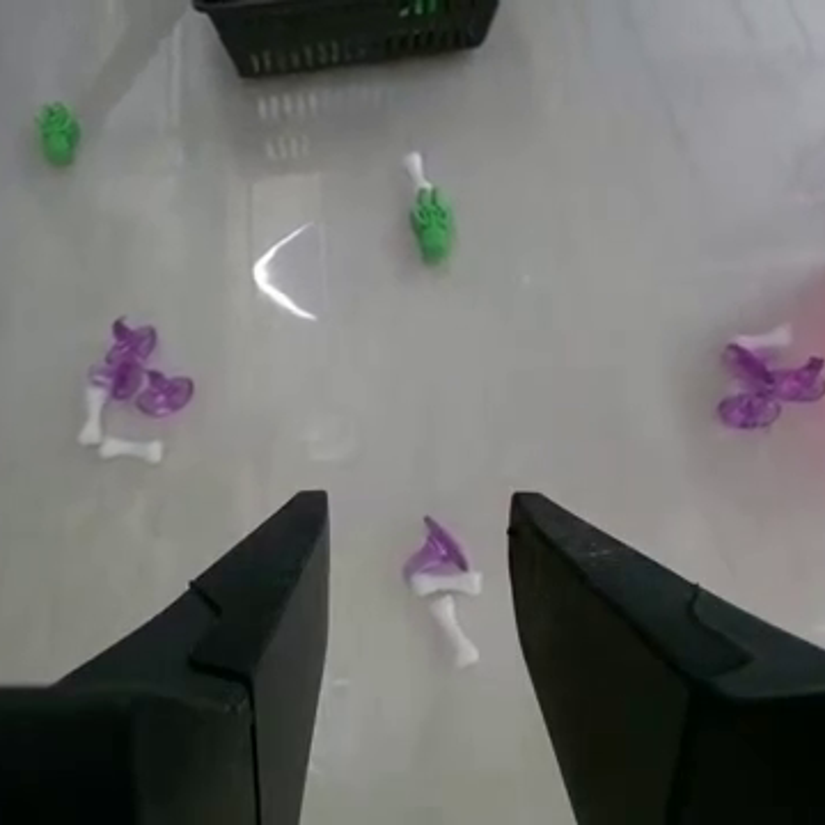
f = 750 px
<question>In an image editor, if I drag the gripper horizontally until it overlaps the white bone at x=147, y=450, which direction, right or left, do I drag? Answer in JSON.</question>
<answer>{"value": "left"}</answer>
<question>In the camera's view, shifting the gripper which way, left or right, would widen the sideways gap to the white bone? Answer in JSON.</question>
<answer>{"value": "right"}</answer>
